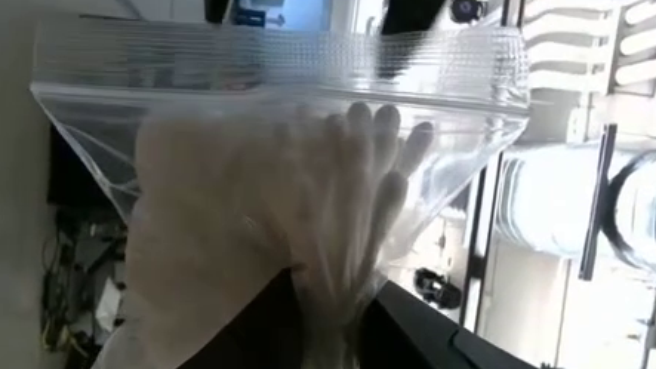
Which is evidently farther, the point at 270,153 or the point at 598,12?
the point at 598,12

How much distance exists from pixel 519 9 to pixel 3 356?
336.6cm

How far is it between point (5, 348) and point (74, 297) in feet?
2.485

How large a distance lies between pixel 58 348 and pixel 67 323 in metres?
0.161

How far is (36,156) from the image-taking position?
2.403 metres

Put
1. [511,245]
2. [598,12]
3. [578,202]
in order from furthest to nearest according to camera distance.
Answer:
1. [511,245]
2. [598,12]
3. [578,202]

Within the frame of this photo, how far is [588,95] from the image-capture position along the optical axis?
303.8 cm

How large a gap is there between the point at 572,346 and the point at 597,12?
1970 mm

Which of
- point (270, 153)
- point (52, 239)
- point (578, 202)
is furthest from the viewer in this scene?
point (52, 239)

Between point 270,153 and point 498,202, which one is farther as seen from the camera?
point 498,202

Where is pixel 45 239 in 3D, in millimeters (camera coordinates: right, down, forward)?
(-1585, 305, 2564)

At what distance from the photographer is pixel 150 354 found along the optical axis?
0.367 ft

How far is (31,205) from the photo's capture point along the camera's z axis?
7.848ft

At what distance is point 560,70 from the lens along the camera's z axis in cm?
296.4

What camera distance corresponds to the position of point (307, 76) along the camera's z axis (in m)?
0.107

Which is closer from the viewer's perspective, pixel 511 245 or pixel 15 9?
pixel 15 9

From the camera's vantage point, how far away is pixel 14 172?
2.209 meters

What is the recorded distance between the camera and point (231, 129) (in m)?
0.104

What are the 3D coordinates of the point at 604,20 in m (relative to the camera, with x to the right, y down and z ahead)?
(1.564, -0.928, 2.894)

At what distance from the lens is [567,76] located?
298.0 cm

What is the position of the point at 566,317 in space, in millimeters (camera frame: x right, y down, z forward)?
(1494, 840, 3085)

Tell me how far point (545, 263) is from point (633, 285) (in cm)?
54.3

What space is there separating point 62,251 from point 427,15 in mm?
3169
